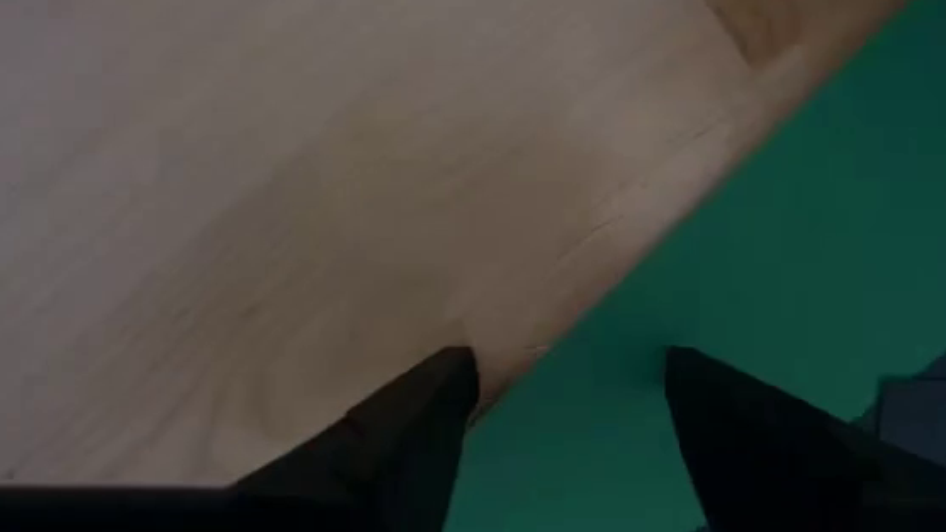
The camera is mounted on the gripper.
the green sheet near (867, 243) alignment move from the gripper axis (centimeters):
6.1 to the right, 2.4 up
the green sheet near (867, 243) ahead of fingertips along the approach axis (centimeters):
1.0
